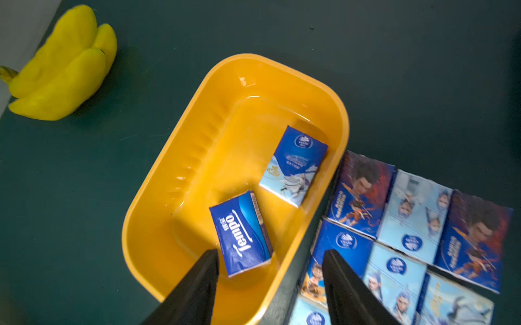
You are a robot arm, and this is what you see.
The blue-and-white packet seen at (293, 165) within 8.1 centimeters of the fingers' ends? Return a boolean. -> False
